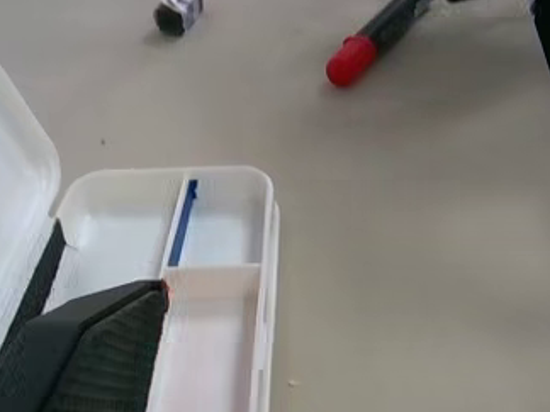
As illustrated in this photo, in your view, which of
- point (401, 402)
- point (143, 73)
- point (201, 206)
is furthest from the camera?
point (143, 73)

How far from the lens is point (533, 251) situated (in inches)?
10.21

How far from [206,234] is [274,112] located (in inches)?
3.79

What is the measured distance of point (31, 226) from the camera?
0.252 metres

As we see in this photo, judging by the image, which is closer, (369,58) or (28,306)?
(28,306)

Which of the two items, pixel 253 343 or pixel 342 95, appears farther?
pixel 342 95

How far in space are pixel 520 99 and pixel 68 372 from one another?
32.6 centimetres

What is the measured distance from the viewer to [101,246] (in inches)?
10.87

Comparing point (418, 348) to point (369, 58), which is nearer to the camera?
point (418, 348)

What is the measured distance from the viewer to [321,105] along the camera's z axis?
0.351m

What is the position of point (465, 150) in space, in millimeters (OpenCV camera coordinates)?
(91, -27, 315)

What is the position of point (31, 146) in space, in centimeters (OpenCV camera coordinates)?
(-8.8, -2.1, 25.8)

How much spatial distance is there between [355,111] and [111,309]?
0.899 feet

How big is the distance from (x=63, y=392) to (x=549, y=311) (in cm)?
20.6

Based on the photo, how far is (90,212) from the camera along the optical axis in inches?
11.46

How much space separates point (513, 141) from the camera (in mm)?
320

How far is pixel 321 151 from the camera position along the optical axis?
319 mm

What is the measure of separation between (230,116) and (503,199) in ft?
0.467

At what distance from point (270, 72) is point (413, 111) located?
8.4 centimetres

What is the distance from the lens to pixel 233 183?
292 millimetres

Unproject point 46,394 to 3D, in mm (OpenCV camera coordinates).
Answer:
(-22, 18, 66)

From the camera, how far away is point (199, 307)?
9.58 inches

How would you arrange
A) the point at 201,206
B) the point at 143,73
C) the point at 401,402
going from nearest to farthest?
the point at 401,402
the point at 201,206
the point at 143,73
